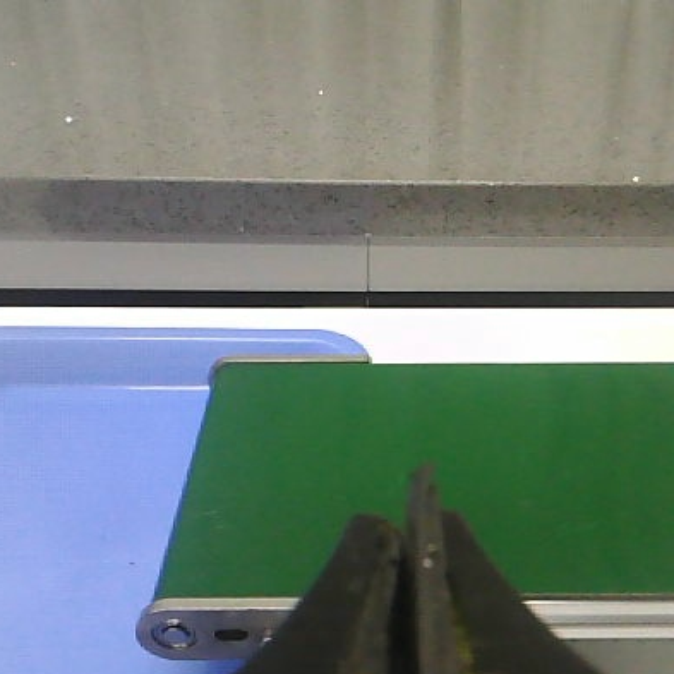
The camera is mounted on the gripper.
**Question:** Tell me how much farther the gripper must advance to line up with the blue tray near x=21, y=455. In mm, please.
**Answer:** 318 millimeters.

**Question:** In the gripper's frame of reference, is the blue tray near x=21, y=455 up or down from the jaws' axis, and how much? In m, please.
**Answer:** 0.127 meters down.

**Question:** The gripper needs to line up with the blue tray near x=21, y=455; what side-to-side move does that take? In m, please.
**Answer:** 0.199 meters left.

